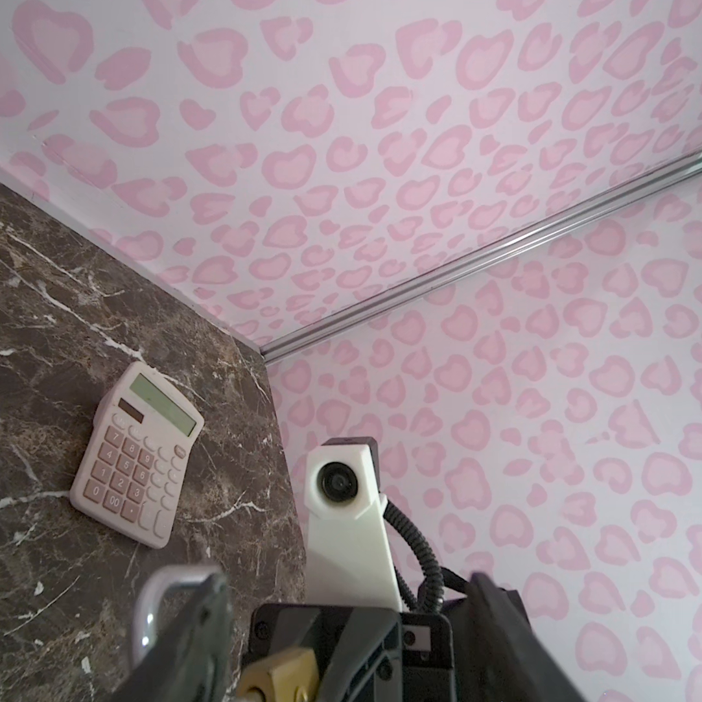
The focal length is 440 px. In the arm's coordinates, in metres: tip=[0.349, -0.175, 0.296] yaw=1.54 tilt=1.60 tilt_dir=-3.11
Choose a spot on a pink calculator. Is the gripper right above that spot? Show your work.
Pink calculator: at (146, 422)
Going straight down, the gripper lands: left of the image
Error right in the image: about 0.062 m
Error up in the image: about 0.329 m
Image right, in the arm's axes = (cos(yaw), sin(yaw)) = (cos(1.54), sin(1.54)) = (0.031, 1.000)
Image up, in the arm's axes = (-sin(yaw), cos(yaw)) = (-1.000, 0.031)
Move = error right * image right + error up * image up = 0.062 * (0.031, 1.000) + 0.329 * (-1.000, 0.031) = (-0.327, 0.072) m
New position = tip + move = (0.349, -0.175) + (-0.327, 0.072) = (0.022, -0.103) m
Length of the move = sqrt((-0.327)^2 + 0.072^2) = 0.335 m
Lined up (within 0.02 m)? 0.335 >= 0.02, so no
